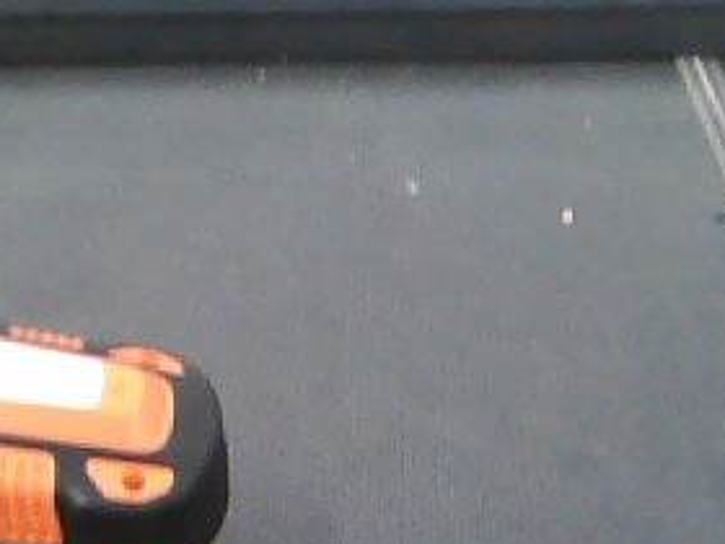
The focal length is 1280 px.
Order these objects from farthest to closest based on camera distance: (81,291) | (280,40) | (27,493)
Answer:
(280,40) > (81,291) > (27,493)

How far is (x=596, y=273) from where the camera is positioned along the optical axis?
683mm

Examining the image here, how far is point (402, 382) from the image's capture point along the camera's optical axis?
2.015 feet

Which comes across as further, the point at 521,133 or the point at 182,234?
the point at 521,133

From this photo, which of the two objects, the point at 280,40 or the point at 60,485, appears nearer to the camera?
the point at 60,485

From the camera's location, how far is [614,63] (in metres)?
0.90

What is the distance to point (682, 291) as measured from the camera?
66.7cm

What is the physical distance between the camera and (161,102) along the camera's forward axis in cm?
87.4

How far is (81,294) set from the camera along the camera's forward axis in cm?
68.7

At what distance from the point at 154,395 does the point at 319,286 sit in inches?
13.08

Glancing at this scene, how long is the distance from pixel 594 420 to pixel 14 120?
0.47m

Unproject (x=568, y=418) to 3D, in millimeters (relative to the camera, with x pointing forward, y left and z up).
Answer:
(588, -93, -66)

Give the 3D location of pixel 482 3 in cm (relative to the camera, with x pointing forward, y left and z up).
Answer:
(88.7, -8.3, 18.5)

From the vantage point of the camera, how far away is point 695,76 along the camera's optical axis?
2.862ft

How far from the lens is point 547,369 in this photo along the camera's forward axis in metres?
0.62

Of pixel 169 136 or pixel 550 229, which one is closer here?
pixel 550 229

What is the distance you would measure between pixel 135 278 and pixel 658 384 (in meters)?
0.28

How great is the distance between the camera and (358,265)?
0.70 metres

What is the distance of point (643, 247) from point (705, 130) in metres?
0.14

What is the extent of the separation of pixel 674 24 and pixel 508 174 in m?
0.20

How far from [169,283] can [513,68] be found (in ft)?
1.08

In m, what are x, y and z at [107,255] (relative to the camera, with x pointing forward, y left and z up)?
(0.718, 0.141, 0.009)

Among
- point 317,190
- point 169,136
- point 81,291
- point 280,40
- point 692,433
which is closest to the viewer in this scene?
point 692,433
